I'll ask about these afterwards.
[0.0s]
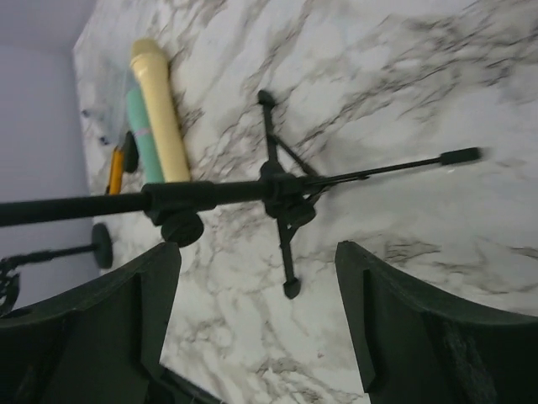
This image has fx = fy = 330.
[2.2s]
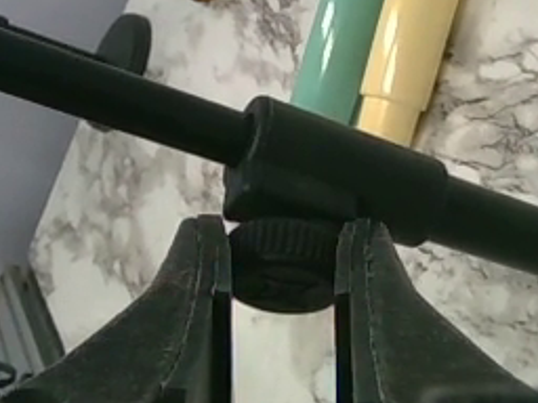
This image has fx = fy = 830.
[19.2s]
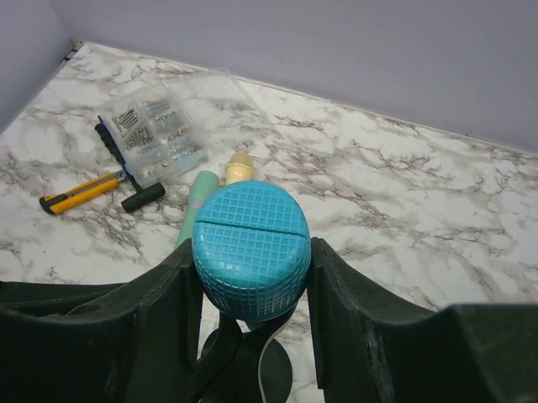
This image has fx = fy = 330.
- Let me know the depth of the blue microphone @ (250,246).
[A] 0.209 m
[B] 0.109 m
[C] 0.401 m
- [B]
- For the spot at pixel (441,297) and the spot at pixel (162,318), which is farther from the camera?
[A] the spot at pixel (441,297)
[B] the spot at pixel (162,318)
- [A]
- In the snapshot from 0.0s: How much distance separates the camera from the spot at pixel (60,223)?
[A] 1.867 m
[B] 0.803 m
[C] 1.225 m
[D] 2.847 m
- [B]
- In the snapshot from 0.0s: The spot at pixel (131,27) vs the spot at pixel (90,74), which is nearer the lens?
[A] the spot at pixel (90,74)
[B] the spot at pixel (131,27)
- [B]
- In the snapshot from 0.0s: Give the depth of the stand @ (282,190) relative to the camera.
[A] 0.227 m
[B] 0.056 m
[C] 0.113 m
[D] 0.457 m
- [A]
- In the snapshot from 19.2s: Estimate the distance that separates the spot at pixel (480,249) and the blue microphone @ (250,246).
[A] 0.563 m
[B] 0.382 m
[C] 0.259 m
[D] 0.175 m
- [A]
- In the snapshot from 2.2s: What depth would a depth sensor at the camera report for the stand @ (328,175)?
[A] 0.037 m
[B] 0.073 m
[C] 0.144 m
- [C]
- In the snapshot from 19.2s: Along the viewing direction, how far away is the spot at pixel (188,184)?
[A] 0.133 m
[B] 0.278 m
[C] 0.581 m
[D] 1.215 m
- [C]
